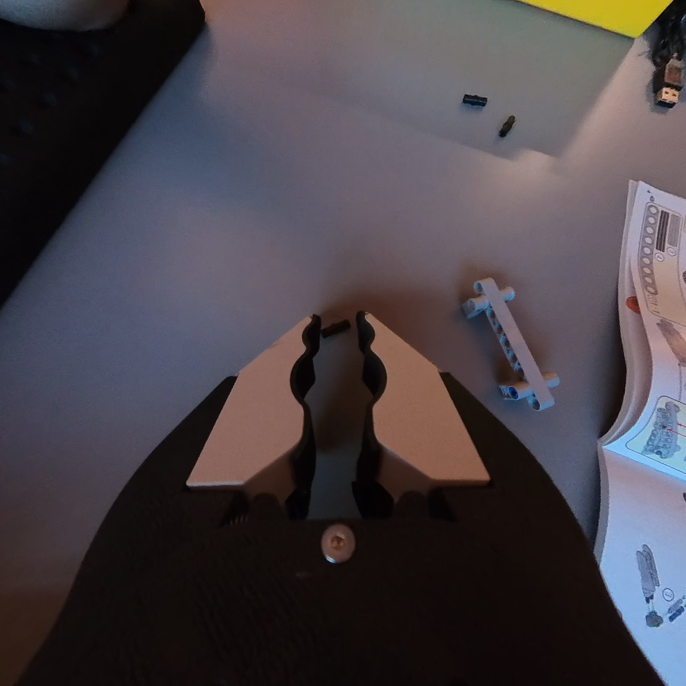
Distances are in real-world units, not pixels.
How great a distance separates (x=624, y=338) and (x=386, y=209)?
0.15m

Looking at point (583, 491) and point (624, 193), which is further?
point (624, 193)

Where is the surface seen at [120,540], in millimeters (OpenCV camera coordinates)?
(-42, 37, 54)

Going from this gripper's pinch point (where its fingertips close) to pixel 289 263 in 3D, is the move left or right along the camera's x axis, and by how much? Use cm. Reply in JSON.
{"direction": "left", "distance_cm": 2.9}

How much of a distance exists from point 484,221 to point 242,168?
6.09 inches

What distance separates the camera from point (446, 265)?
0.561ft

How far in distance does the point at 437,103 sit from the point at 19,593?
347 millimetres

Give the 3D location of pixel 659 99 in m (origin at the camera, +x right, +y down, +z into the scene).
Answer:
(0.236, -0.182, 0.214)

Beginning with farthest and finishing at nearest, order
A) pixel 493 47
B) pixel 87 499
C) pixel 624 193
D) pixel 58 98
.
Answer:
pixel 493 47
pixel 624 193
pixel 58 98
pixel 87 499

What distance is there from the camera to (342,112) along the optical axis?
196 mm

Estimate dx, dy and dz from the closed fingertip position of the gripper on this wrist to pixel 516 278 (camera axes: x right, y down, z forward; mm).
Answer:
(105, -25, 19)

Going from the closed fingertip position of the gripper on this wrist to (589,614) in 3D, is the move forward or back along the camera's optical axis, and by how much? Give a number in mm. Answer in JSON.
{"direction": "back", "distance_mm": 108}

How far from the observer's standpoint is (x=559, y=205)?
7.40 inches

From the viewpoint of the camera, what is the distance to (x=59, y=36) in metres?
0.17

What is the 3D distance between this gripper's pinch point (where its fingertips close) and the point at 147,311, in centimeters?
10.1

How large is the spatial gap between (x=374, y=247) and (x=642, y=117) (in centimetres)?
23.7

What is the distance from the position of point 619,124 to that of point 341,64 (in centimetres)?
20.8

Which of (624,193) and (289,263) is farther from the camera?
(624,193)

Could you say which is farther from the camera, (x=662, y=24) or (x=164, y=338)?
(x=662, y=24)

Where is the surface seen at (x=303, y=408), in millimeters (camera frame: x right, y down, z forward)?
(-11, 19, 82)

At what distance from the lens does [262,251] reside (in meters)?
0.17

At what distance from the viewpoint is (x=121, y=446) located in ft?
0.44

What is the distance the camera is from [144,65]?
0.18 metres

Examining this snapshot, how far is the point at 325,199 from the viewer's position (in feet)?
0.58

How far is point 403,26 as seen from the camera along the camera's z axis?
0.729 ft

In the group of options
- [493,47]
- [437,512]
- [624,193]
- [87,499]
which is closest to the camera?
[437,512]

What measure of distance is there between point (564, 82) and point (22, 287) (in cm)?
38.1
